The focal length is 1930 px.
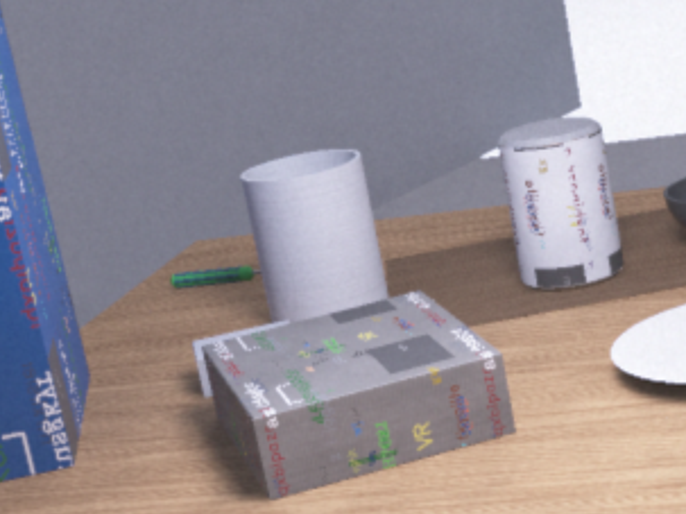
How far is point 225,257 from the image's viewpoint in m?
1.651

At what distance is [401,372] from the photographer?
1.077 metres

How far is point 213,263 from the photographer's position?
1.635m

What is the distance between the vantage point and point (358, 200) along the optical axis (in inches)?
53.92

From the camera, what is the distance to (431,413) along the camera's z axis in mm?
1073

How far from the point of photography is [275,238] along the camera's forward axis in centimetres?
136.4

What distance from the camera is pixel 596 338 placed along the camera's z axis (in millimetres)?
1229

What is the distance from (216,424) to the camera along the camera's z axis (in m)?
1.213

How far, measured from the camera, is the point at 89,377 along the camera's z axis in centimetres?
136.6
